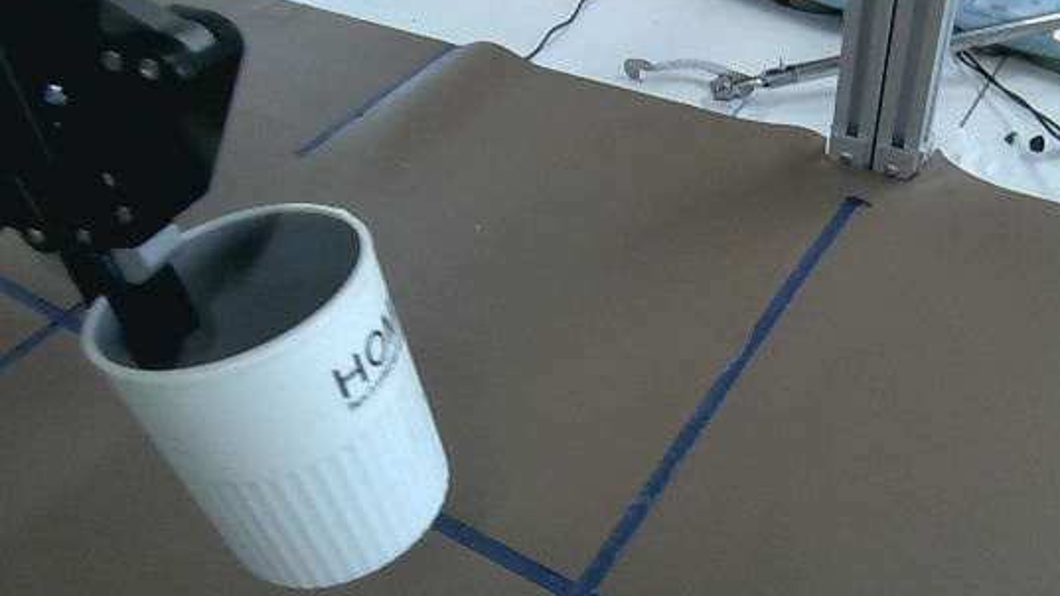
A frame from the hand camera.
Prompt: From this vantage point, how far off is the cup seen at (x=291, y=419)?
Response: approximately 10.7 inches

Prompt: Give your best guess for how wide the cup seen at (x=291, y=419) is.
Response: approximately 3.3 inches

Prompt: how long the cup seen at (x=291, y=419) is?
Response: approximately 5.1 inches

